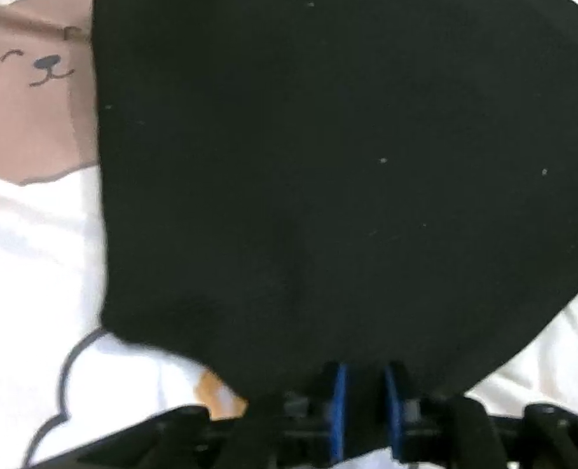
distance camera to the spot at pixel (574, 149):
211 millimetres
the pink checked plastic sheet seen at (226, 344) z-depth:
pink checked plastic sheet not found
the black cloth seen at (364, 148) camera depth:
198 millimetres
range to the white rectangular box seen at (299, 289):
not in this picture
